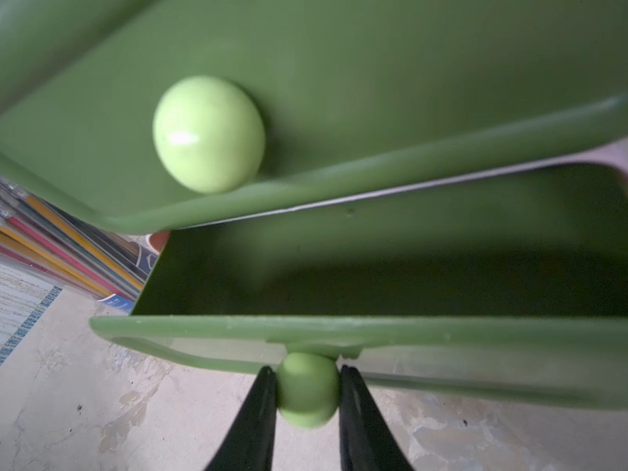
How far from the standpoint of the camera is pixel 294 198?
0.269 ft

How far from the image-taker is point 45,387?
0.34 metres

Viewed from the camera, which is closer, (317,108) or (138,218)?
(317,108)

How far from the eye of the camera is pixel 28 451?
0.29 metres

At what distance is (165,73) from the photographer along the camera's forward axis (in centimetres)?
5.7

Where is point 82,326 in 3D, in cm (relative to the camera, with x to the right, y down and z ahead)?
(-33.4, 12.2, 37.6)

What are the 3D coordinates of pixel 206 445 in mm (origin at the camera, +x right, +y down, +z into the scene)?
(-91, 164, 222)

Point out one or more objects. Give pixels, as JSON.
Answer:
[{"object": "green plastic drawer", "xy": [385, 326]}]

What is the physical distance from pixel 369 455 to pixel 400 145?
0.221ft

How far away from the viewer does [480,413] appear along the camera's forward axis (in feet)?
0.55

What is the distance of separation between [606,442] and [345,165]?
200 millimetres

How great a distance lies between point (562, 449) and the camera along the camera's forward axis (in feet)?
0.48

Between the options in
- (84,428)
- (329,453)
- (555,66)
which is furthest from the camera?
(84,428)

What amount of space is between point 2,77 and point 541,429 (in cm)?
26.3

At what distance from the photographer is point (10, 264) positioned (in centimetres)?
20.8

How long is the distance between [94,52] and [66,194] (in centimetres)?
7.0

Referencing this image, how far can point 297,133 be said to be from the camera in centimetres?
6.5

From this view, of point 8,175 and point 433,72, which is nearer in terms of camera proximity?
point 433,72
